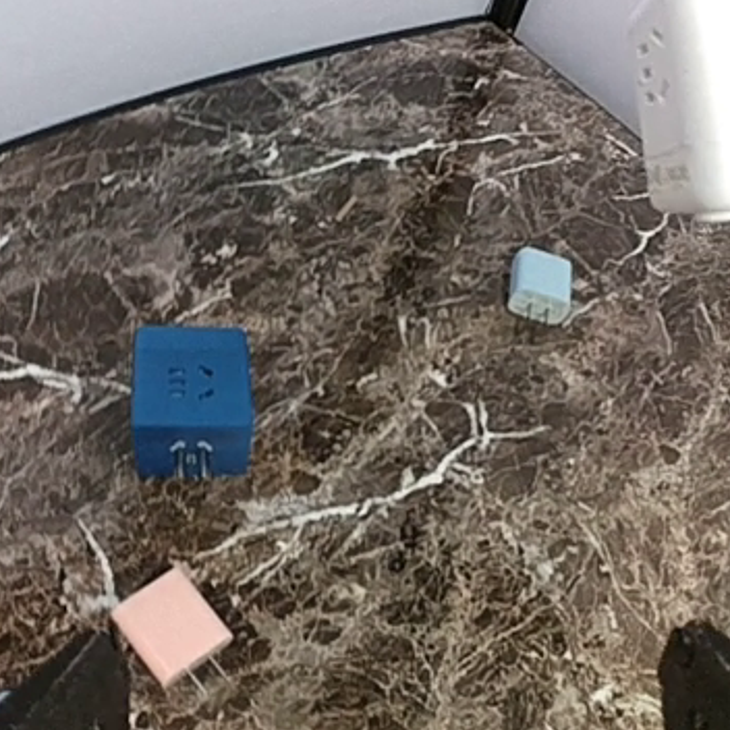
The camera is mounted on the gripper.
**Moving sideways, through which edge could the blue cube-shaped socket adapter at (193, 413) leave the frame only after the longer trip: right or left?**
right

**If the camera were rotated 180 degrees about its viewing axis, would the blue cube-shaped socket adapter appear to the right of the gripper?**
yes

